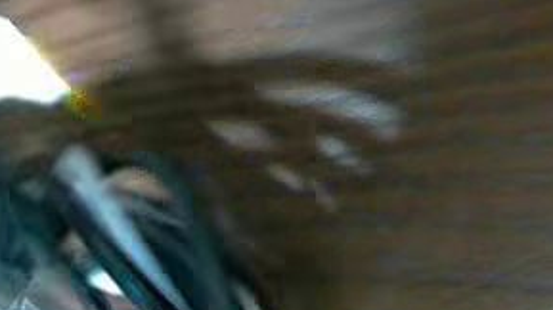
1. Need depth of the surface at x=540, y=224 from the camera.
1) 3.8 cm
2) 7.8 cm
2
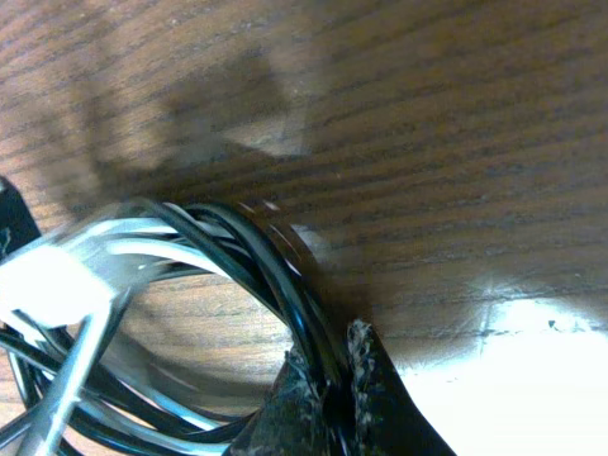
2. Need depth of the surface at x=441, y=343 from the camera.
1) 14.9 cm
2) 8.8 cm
2
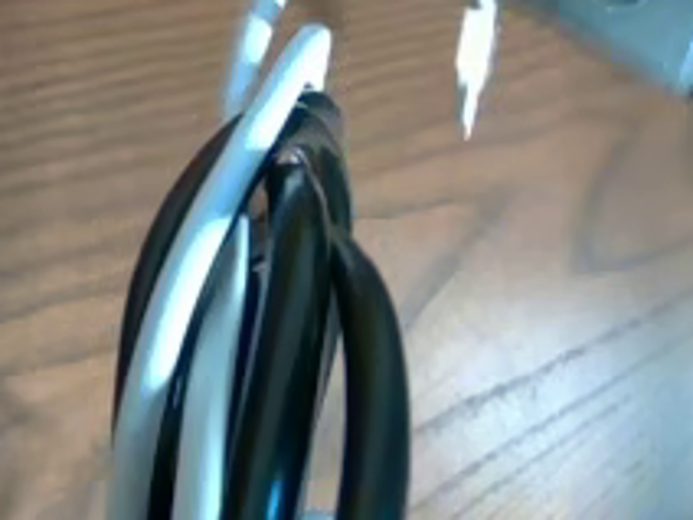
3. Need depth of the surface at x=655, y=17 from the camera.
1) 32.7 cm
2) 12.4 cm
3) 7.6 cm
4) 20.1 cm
4
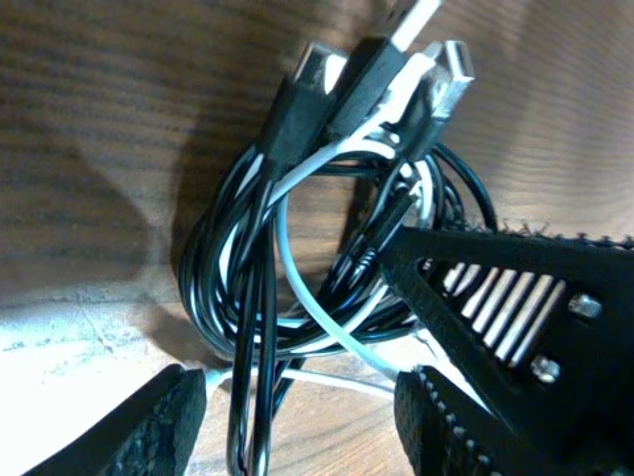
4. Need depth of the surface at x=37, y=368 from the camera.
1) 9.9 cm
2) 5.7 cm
1
